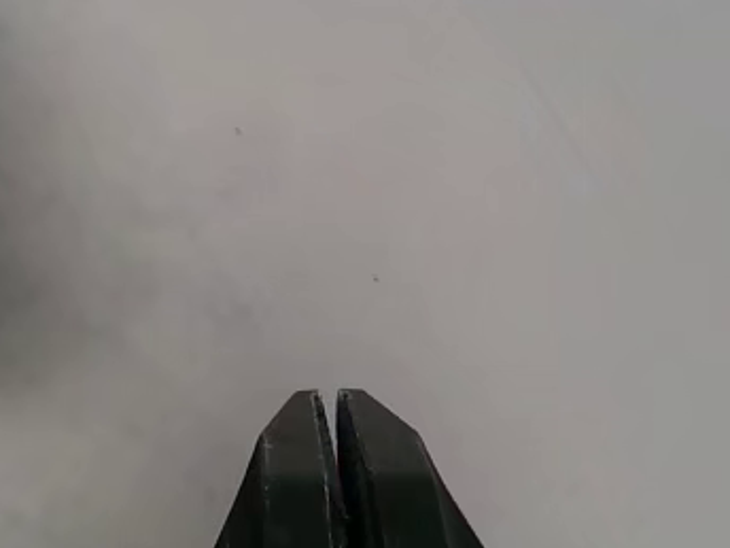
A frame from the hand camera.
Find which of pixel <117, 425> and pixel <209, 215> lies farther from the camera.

pixel <209, 215>

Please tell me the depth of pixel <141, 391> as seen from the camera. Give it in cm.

15.6

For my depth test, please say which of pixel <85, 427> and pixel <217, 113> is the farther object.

pixel <217, 113>

